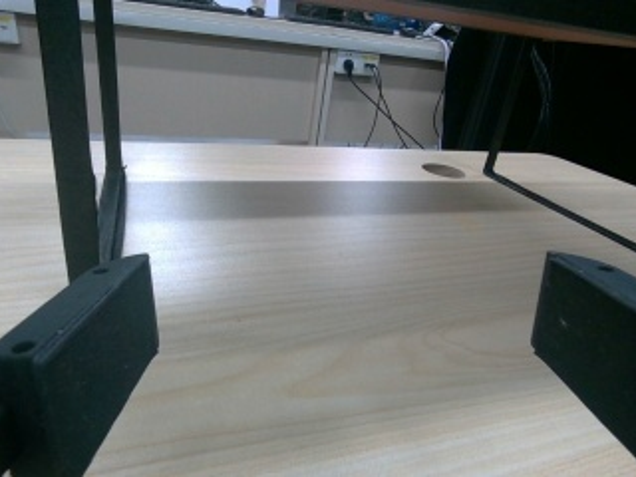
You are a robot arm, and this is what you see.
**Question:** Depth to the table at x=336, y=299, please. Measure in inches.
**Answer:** 10.3

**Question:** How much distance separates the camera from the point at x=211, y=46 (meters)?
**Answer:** 1.261

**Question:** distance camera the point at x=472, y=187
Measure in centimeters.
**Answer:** 51.5

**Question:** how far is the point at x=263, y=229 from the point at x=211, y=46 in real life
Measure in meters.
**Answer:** 1.119

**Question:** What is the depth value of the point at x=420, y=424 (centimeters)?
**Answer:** 17.7

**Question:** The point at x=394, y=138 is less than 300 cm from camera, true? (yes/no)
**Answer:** yes

